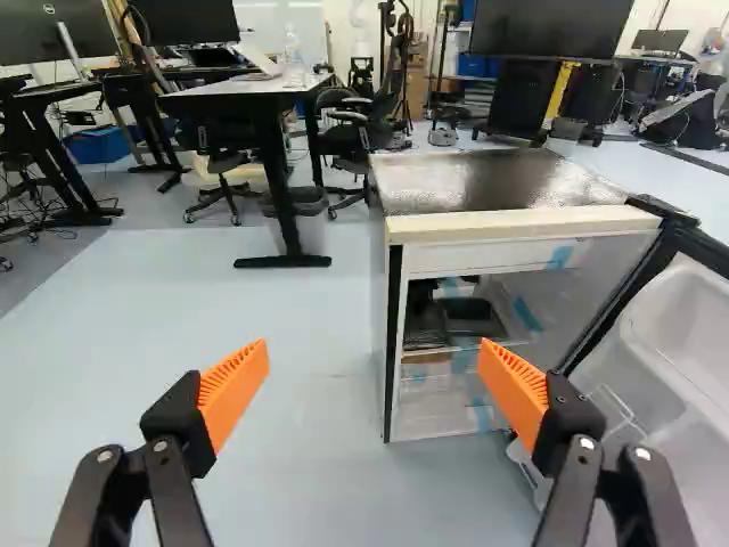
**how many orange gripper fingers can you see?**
two

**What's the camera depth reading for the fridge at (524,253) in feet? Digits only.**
1.7

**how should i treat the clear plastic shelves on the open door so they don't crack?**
gently, don't lean on them

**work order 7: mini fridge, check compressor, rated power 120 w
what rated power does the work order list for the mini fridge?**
the work order lists a rated power of 120 w.

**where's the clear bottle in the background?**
the clear bottle is on top of the desk with the white top.

